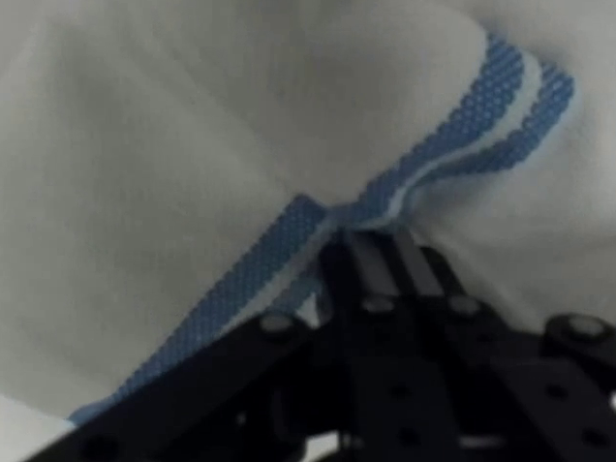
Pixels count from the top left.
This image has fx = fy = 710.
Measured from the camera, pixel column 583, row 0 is 0.146 meters away.
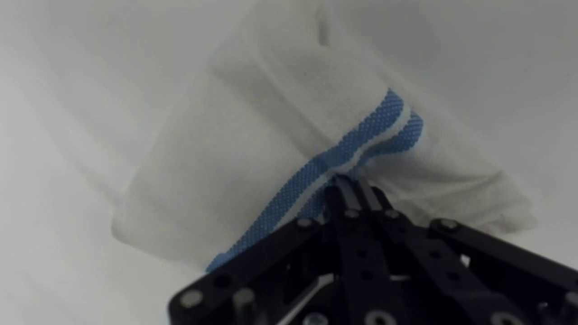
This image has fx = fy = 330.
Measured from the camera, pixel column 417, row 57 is 0.155 meters away.
